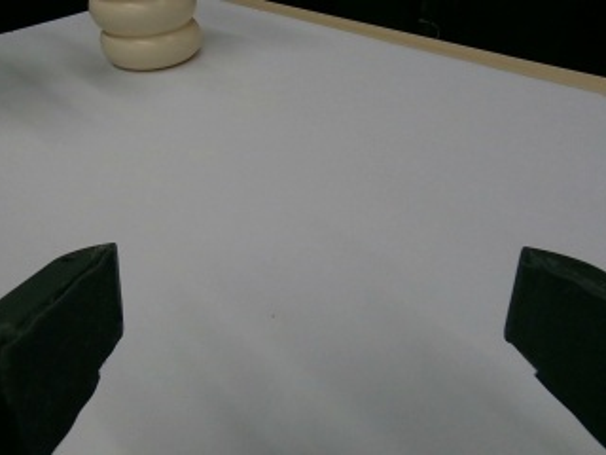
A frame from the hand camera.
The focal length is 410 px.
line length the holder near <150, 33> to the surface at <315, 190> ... 24.9 cm
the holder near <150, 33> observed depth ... 37.6 cm
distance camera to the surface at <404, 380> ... 16.9 cm
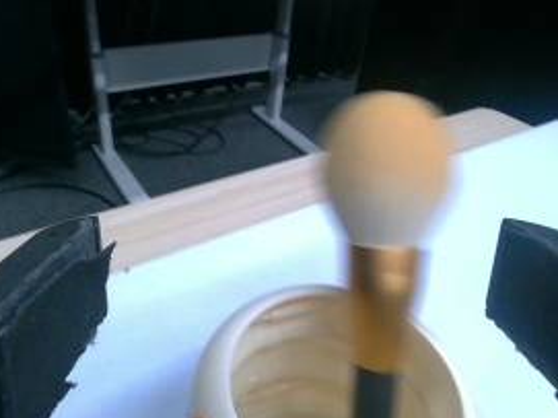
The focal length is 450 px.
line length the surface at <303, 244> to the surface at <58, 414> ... 20.6 cm
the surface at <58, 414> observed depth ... 23.0 cm
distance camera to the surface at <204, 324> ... 28.7 cm
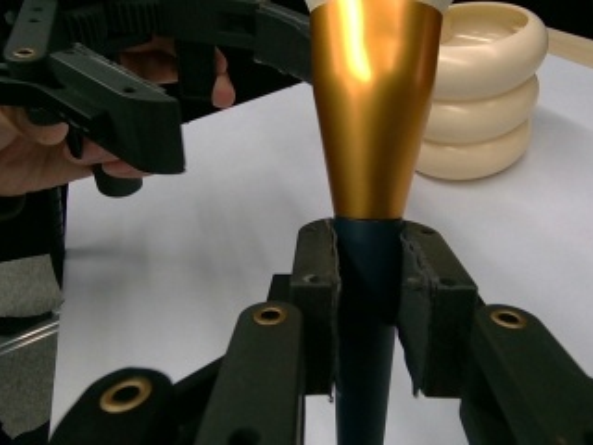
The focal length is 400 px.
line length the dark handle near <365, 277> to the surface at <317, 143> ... 30.5 cm
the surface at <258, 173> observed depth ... 36.0 cm
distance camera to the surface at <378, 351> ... 8.4 cm
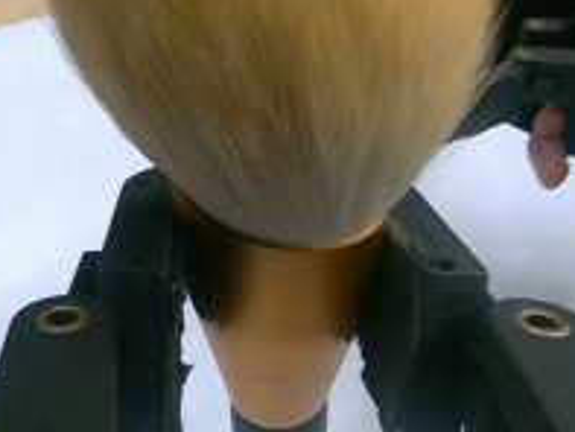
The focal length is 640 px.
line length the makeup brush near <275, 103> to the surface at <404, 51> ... 1.3 cm
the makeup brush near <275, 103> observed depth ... 6.3 cm
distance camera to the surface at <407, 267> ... 8.3 cm
